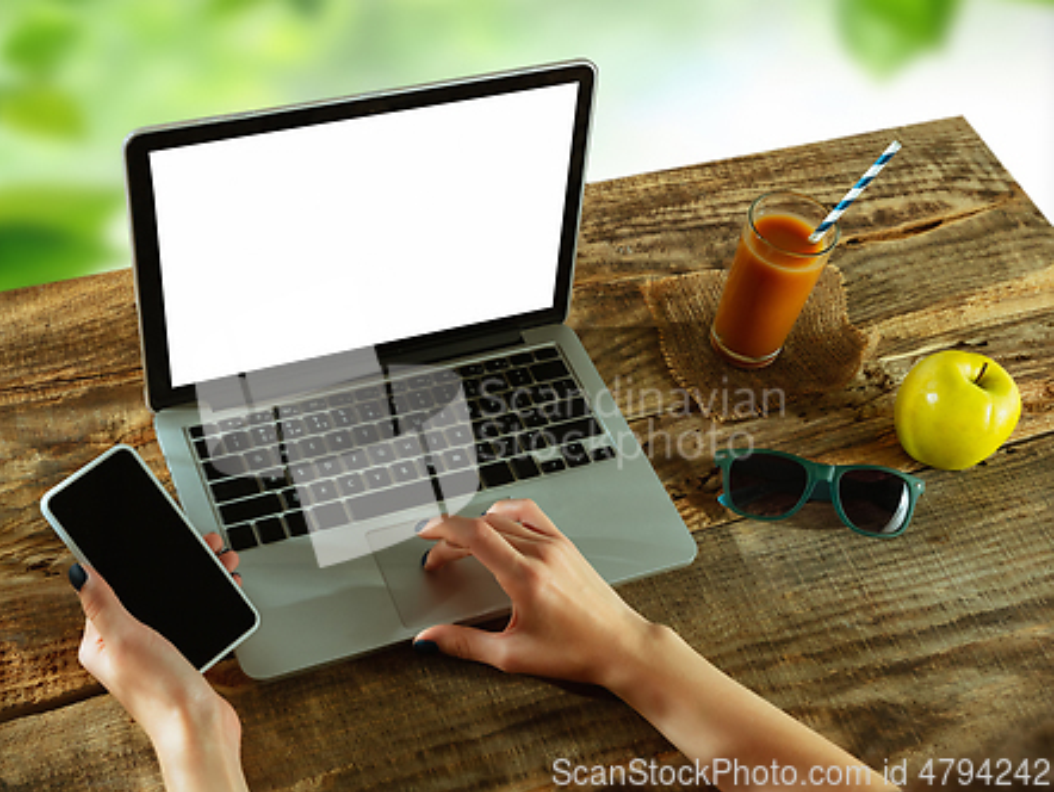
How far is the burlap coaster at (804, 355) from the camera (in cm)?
106.1
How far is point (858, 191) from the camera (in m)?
0.941
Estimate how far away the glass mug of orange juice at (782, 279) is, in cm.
101.2
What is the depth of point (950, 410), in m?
0.930
